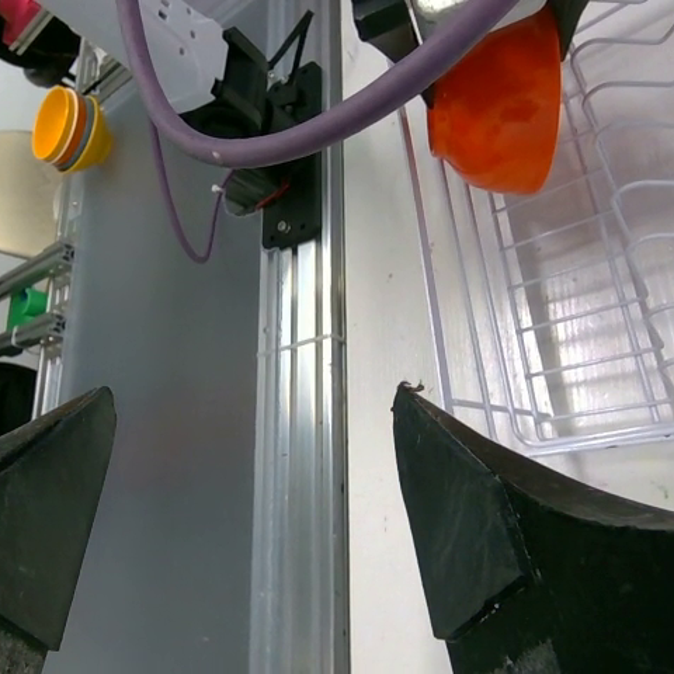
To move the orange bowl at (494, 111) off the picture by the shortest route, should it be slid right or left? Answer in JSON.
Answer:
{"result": "right"}
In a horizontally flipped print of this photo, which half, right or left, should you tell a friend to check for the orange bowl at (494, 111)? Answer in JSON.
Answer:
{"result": "left"}
